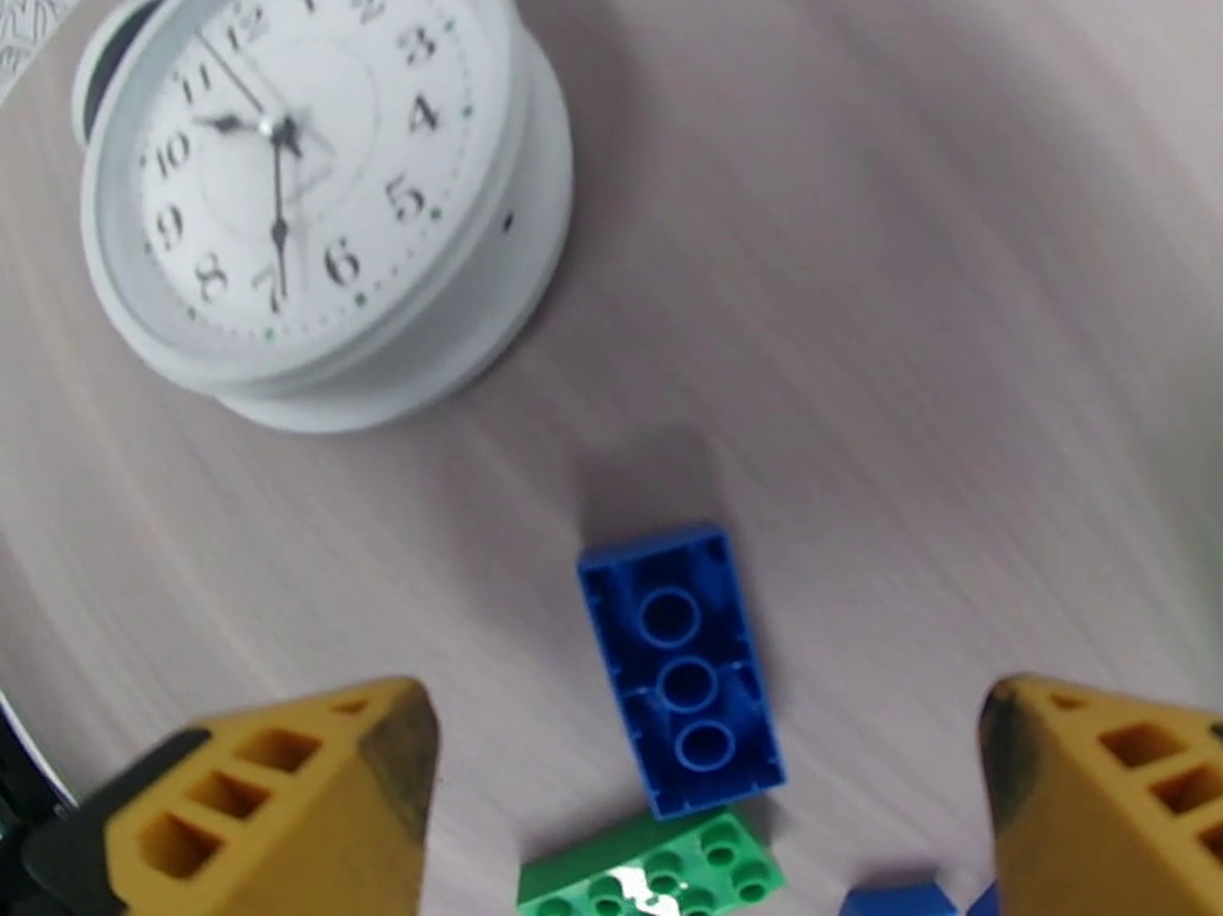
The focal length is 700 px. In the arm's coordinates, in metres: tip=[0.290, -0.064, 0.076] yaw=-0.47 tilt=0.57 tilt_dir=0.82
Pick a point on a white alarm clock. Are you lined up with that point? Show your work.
White alarm clock: pixel (314, 158)
Where the gripper would land: (664, 638)
Offset right in the image ≈ -0.071 m
Offset up in the image ≈ 0.092 m
Image right, in the arm's axes = (cos(yaw), sin(yaw)) = (cos(-0.47), sin(-0.47)) = (0.892, -0.453)
Image up, in the arm's axes = (-sin(yaw), cos(yaw)) = (0.453, 0.892)
Move = offset right · image right + offset up · image up = -0.071 · (0.892, -0.453) + 0.092 · (0.453, 0.892) = (-0.022, 0.114) m
New position = tip + move = (0.290, -0.064) + (-0.022, 0.114) = (0.268, 0.050) m
Distance to move = √((-0.022)² + 0.114²) = 0.116 m
Lined up (within 0.02 m)? 0.116 ≥ 0.02, so no
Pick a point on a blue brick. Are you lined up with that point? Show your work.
Blue brick: pixel (681, 674)
Where the gripper would land: (664, 638)
Offset right in the image ≈ 0.004 m
Offset up in the image ≈ -0.010 m
Image right, in the arm's axes = (cos(yaw), sin(yaw)) = (cos(-0.47), sin(-0.47)) = (0.892, -0.453)
Image up, in the arm's axes = (-sin(yaw), cos(yaw)) = (0.453, 0.892)
Move = offset right · image right + offset up · image up = 0.004 · (0.892, -0.453) + (-0.010) · (0.453, 0.892) = (-0.001, -0.011) m
New position = tip + move = (0.290, -0.064) + (-0.001, -0.011) = (0.289, -0.075) m
Distance to move = √((-0.001)² + (-0.011)²) = 0.011 m
Lined up (within 0.02 m)? 0.011 < 0.02, so yes
